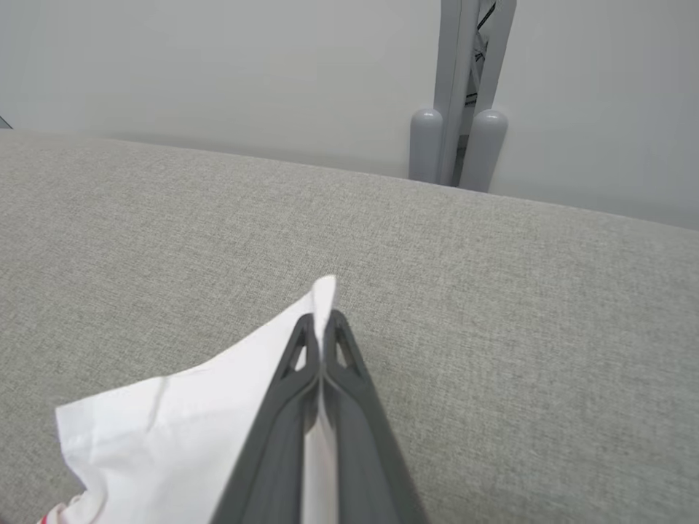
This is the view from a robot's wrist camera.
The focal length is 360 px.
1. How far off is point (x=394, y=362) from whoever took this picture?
159 millimeters
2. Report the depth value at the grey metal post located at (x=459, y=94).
425 millimeters
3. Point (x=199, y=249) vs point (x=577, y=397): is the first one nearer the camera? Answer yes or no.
no
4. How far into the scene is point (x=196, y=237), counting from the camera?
210 millimeters
